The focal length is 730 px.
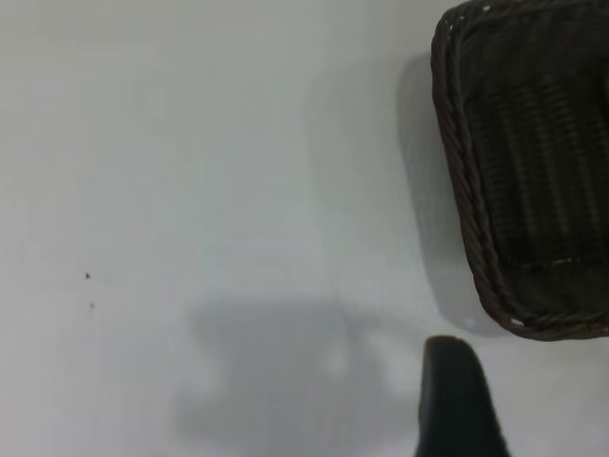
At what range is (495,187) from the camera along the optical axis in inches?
19.72

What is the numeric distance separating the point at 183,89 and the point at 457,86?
0.203 meters

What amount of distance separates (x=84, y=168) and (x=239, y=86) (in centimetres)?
12.2

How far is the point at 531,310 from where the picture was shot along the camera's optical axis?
40.8cm

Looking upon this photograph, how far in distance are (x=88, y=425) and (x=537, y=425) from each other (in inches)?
17.55

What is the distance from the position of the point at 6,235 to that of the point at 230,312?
162mm

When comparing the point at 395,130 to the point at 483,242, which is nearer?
the point at 483,242

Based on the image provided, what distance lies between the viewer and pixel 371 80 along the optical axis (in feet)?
1.719

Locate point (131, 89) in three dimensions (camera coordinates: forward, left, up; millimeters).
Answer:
(524, 122, 99)

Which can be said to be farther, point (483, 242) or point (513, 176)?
point (513, 176)

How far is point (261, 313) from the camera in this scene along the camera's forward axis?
50.1cm

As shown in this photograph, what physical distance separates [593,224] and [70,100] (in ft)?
1.220

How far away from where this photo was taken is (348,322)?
1.641 feet

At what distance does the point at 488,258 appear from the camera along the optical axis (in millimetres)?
406

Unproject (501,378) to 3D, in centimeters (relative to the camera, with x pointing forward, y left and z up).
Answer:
(49.3, -13.2, -10.1)

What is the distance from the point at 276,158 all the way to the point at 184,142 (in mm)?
66

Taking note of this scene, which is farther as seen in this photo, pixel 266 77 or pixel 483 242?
pixel 266 77

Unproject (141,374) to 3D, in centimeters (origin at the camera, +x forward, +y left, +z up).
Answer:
(49.7, 10.9, -9.8)

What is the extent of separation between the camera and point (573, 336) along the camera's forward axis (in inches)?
15.79

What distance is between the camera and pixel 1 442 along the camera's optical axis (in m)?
0.492

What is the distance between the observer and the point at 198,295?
0.504m
